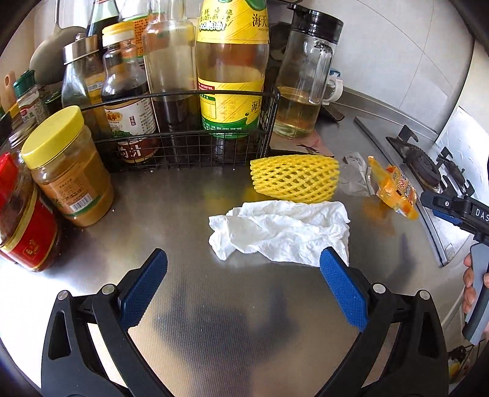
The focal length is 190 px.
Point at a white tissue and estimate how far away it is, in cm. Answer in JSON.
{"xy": [284, 231], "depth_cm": 15.6}
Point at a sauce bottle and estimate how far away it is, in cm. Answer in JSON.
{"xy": [231, 46], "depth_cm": 11.4}
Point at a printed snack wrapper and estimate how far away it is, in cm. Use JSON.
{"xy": [396, 191], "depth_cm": 19.1}
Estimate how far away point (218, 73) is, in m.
0.14
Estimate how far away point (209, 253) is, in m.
0.16
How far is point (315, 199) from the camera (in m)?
0.17
